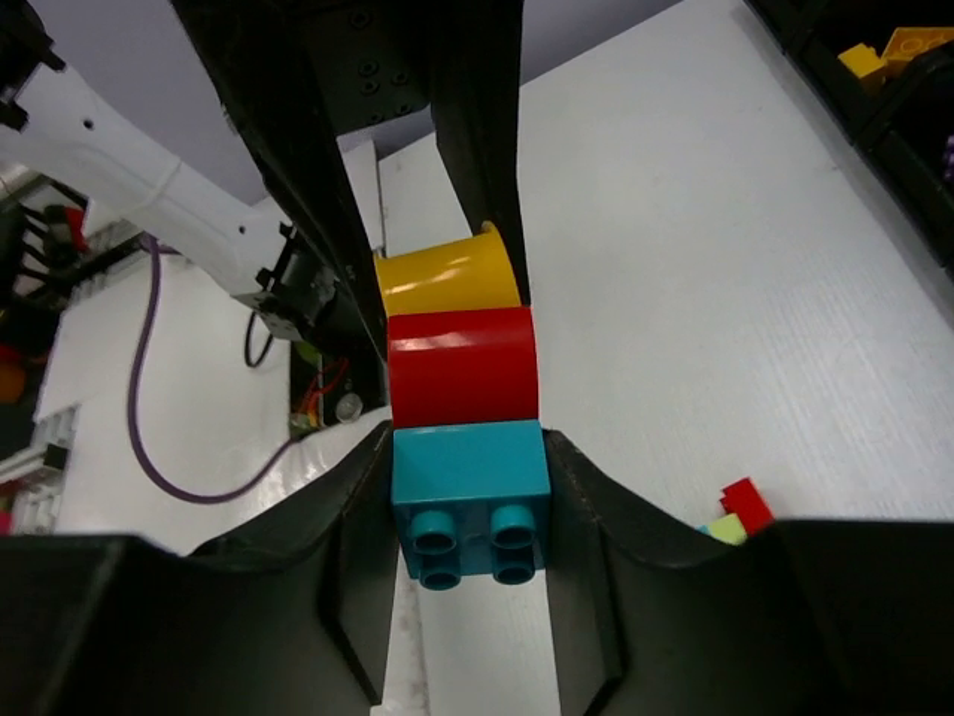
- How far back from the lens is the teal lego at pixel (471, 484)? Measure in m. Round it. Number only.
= 0.12
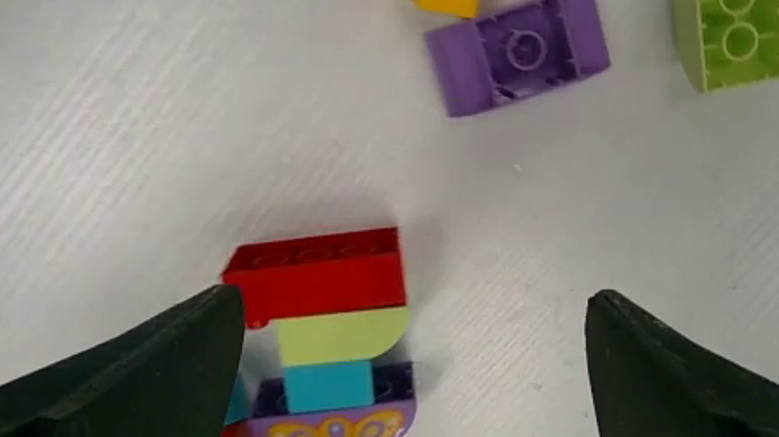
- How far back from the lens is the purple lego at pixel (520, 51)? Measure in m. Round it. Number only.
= 0.24
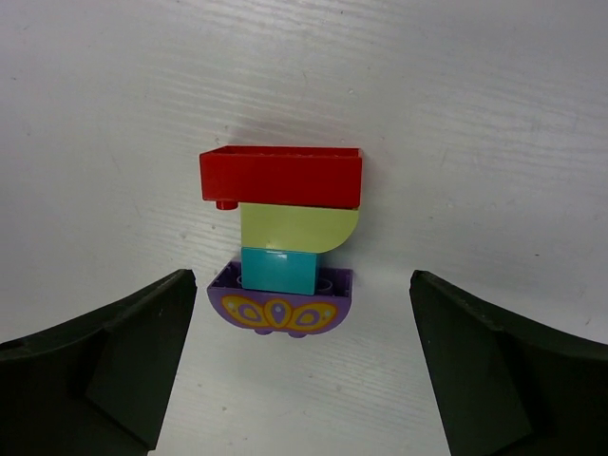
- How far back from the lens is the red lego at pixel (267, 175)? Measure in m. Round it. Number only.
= 0.14
